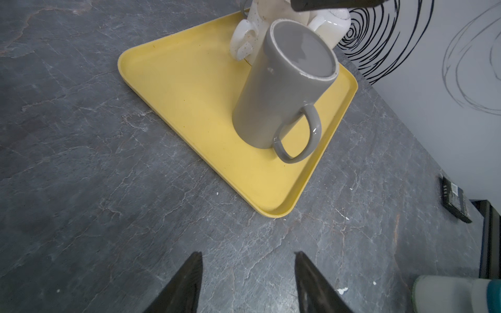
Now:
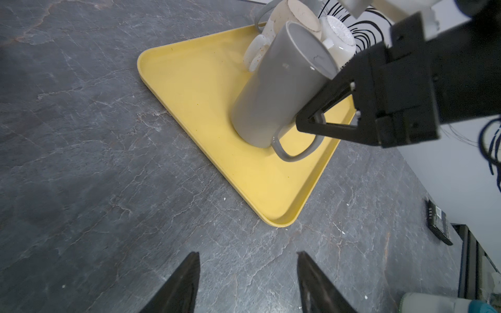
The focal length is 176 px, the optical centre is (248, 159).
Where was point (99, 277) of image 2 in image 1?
[93, 280]
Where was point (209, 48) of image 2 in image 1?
[193, 41]
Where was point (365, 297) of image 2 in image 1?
[374, 283]
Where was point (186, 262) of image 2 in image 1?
on the gripper
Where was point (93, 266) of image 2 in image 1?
[86, 269]
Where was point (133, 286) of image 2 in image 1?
[127, 286]
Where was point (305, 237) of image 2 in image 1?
[305, 226]
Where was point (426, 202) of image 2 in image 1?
[440, 179]
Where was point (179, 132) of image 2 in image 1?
[167, 130]
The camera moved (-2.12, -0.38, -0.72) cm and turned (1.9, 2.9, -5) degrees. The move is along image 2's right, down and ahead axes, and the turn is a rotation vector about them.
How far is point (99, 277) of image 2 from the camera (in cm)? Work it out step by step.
In image 1: (93, 280)
Lens distortion: small, but non-square pixels can throw off triangulation
Depth: about 13.6 cm
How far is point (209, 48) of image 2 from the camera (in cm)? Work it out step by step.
In image 1: (193, 41)
Lens distortion: small, but non-square pixels can throw off triangulation
Depth: about 28.2 cm
